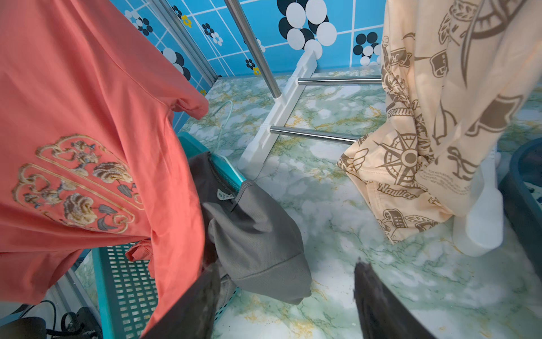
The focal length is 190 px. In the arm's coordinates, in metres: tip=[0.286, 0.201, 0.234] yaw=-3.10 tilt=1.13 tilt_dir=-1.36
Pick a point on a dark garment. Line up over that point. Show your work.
Dark garment: at (253, 232)
Spot straight below the gripper: (335, 300)
Error right in the picture: about -0.067 m
Error up in the picture: about 0.054 m
Picture right, in the arm's axes = (cos(yaw), sin(yaw)) = (cos(-3.10), sin(-3.10)) = (-0.999, -0.042)
Picture up, in the arm's axes = (-sin(yaw), cos(yaw)) = (0.042, -0.999)
Move = error right * picture right + error up * picture up = -0.067 * (-0.999, -0.042) + 0.054 * (0.042, -0.999) = (0.069, -0.051) m
Goal = tip + move = (0.286, 0.201) + (0.069, -0.051) = (0.355, 0.150) m
Distance to move = sqrt(0.069^2 + (-0.051)^2) = 0.086 m
Lined up before the move (within 0.02 m)? 0.086 >= 0.02, so no
